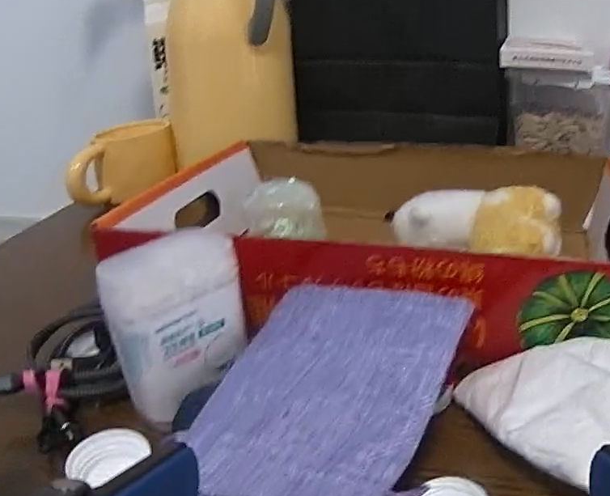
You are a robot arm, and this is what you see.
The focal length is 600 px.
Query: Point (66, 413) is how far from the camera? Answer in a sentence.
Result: In this image, the depth of point (66, 413) is roughly 294 millimetres.
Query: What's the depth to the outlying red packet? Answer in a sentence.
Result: I'd need a view that shows the outlying red packet, and this one doesn't.
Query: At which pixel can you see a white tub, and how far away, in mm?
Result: (174, 318), 271 millimetres
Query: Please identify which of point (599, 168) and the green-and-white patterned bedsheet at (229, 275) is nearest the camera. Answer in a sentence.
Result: I can't find the green-and-white patterned bedsheet in this picture.
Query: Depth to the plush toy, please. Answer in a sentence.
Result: The distance from the camera to the plush toy is 391 millimetres.
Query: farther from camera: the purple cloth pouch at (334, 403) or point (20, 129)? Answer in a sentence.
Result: Out of the purple cloth pouch at (334, 403) and point (20, 129), the one further from the camera is point (20, 129).
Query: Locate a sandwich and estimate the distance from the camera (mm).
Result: I can't see the sandwich here.
